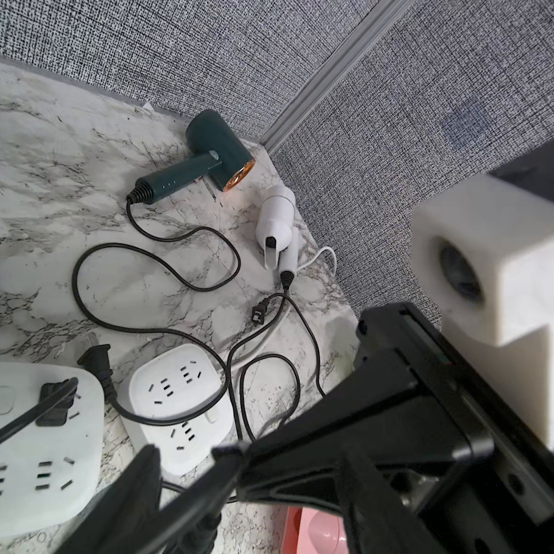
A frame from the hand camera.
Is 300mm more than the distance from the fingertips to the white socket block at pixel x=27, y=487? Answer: Yes.
